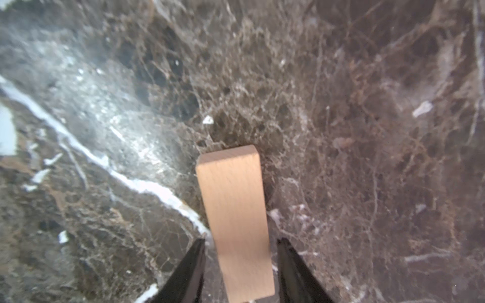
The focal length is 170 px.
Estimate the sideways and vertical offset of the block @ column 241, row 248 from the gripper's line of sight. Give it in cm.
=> left: 0.0 cm, up: 1.0 cm
